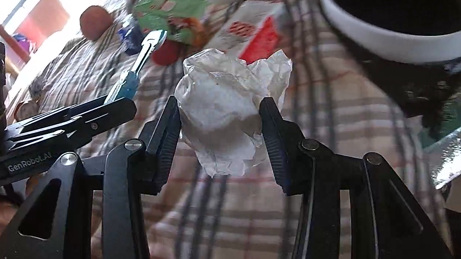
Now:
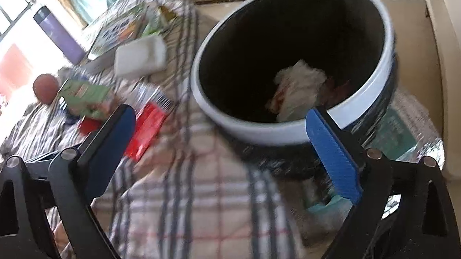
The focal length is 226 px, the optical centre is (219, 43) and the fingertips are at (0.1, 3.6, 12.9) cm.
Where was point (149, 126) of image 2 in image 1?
[263, 46]
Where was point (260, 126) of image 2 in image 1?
[410, 36]
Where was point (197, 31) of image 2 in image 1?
out of view
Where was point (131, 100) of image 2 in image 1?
[239, 16]
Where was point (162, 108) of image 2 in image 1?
[276, 29]
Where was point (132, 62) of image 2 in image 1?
out of view
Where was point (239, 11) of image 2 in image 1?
out of view
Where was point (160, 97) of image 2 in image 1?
[279, 15]
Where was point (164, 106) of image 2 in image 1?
[278, 26]
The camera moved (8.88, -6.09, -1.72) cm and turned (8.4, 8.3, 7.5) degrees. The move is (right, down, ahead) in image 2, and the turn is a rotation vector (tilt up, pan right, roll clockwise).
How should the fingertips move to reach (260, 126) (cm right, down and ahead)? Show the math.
Same point in image 1: (410, 36)
Lens distortion: too large to triangulate
Estimated depth ~ 14.6 cm
Right of the camera ~ 2.8 cm
Down from the camera ~ 5.7 cm
Offset = (right, down, depth) - fingertips = (2.8, 5.7, 14.6) - (0.1, 3.6, 12.9) = (2.7, 2.1, 1.7) cm
If I closed now, would that point be between the fingertips? no
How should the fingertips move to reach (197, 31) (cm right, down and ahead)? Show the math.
Same point in image 1: out of view, so can't triangulate
Estimated depth ~ 36.4 cm
Right of the camera = (x - centre x) * depth / focal length = (197 - 219) * 36.4 / 226 = -3.5 cm
Down from the camera = (y - centre y) * depth / focal length = (31 - 43) * 36.4 / 226 = -1.9 cm
Offset = (right, down, depth) - fingertips = (-3.5, -1.9, 36.4) - (0.1, 3.6, 12.9) = (-3.6, -5.5, 23.5) cm
If I closed now, would that point be between the fingertips? no
